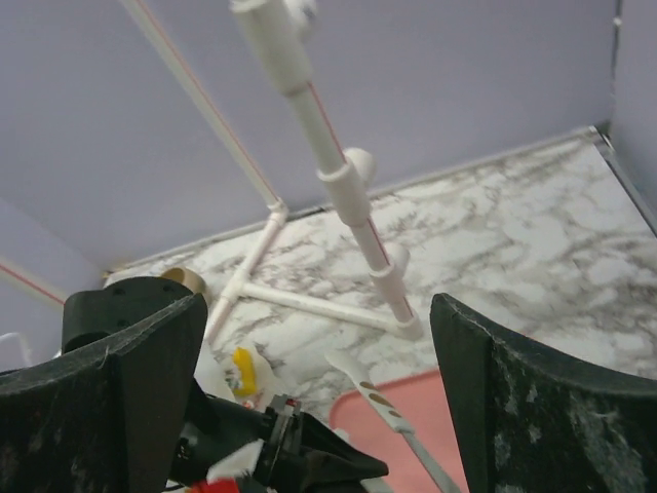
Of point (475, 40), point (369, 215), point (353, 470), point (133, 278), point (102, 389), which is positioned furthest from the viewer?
point (475, 40)

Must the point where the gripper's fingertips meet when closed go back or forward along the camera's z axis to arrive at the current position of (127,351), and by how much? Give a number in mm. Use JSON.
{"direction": "back", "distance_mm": 54}

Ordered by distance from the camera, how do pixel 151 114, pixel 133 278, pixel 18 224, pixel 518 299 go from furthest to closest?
1. pixel 18 224
2. pixel 151 114
3. pixel 518 299
4. pixel 133 278

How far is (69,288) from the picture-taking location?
3.187 ft

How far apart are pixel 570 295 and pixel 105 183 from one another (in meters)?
0.877

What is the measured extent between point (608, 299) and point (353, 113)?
47.7 cm

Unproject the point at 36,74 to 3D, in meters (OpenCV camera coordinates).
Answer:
(-0.492, -0.291, 0.662)

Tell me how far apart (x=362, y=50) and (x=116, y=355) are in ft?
2.069

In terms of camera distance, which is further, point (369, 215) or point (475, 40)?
point (475, 40)

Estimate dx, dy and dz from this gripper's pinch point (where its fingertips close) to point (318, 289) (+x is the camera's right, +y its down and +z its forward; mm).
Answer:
(-17, 51, 571)

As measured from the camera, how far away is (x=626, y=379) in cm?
7.0

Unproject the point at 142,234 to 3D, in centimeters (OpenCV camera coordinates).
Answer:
(-45.5, -3.5, 96.0)

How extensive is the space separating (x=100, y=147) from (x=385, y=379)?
0.679m

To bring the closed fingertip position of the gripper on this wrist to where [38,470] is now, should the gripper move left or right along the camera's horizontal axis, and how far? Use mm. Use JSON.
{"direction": "left", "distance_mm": 43}

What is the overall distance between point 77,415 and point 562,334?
55.8 cm

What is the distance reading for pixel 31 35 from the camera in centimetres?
61.4

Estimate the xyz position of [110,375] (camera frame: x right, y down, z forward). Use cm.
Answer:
(-4.9, 2.8, 8.8)

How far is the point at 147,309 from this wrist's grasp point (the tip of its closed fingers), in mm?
125

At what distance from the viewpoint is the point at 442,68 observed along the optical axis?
0.637 metres

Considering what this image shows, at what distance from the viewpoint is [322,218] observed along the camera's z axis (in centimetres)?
83.2

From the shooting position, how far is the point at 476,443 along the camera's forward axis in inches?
4.00

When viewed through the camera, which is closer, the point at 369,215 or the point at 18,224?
the point at 369,215

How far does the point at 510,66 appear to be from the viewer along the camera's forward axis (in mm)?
634

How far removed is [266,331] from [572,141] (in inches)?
24.80

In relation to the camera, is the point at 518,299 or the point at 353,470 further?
the point at 518,299

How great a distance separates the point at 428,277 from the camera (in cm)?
64.3

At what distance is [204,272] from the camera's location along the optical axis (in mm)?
877
